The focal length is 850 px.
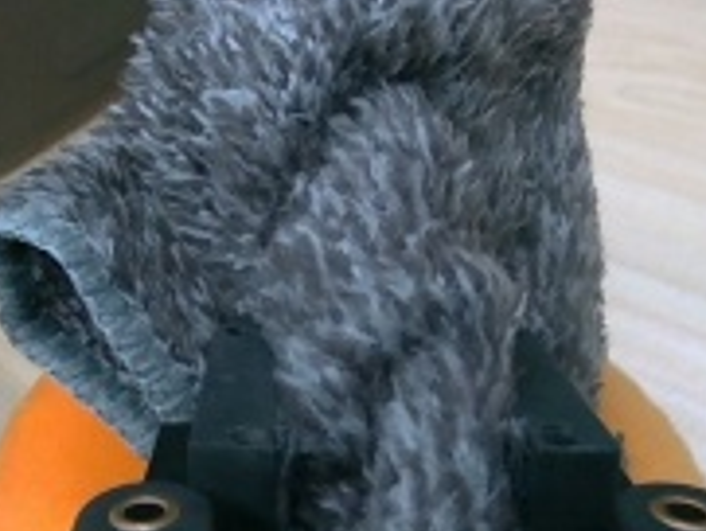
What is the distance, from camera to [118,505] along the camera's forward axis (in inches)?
2.66

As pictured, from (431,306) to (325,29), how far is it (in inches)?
1.22

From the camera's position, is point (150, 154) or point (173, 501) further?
point (150, 154)

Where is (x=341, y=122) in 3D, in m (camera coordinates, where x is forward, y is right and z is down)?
(0.087, -0.001, -0.014)

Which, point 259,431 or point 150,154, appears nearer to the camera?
point 259,431

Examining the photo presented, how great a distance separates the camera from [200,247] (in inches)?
3.46

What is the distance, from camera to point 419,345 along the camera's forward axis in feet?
0.251

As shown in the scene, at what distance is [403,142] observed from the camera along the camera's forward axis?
84 mm

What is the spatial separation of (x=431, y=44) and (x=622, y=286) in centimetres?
16.3

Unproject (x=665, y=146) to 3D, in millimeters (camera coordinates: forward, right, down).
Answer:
(263, 93, -35)

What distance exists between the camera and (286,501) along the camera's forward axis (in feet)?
0.233

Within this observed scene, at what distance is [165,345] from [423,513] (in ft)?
0.109

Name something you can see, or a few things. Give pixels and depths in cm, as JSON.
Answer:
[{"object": "grey fuzzy cloth", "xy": [407, 208], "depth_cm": 8.1}]

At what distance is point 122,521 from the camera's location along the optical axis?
0.067 meters

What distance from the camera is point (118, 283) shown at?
0.085 m

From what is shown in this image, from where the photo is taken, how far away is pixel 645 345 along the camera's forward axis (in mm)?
226

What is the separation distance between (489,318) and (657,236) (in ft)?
0.597
